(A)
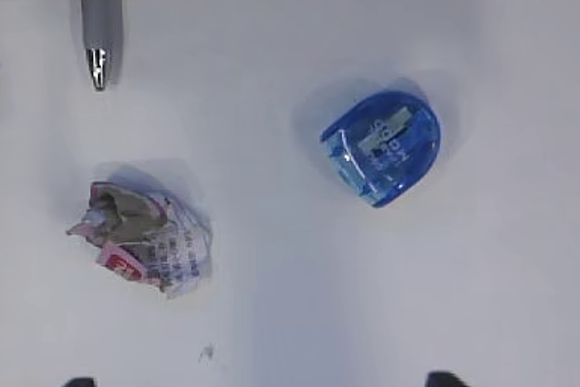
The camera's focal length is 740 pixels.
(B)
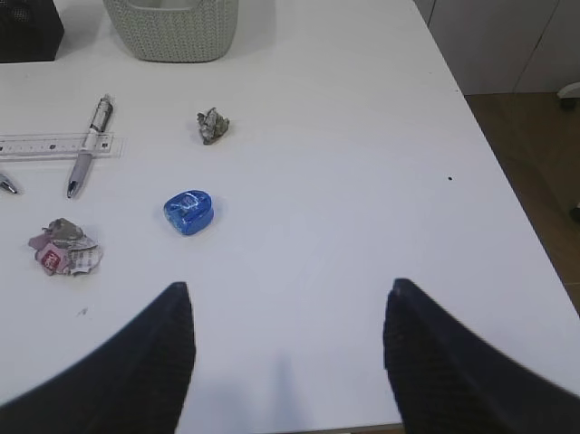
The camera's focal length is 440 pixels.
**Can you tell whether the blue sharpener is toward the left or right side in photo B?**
left

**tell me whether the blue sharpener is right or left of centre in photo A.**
right

